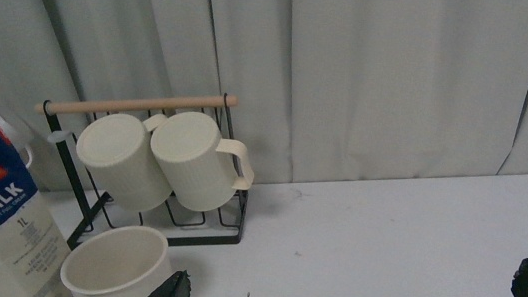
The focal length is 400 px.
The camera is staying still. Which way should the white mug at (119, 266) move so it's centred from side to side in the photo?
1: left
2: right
2
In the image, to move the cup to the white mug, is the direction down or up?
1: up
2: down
2
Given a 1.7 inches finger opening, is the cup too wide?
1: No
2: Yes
2
